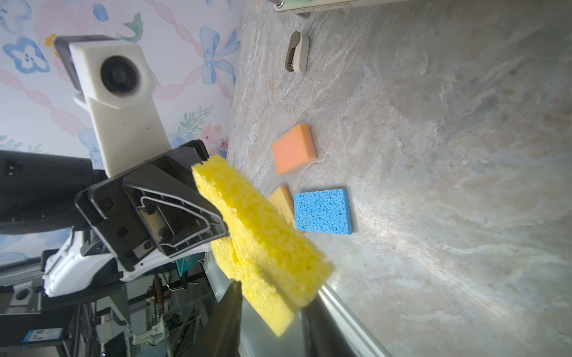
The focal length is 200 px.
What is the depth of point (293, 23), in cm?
42.7
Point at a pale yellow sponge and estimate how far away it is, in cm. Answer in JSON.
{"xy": [278, 249], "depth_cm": 8.5}
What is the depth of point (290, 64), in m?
0.415
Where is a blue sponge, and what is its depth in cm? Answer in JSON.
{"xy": [322, 214], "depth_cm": 38.5}
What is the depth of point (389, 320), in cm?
31.7
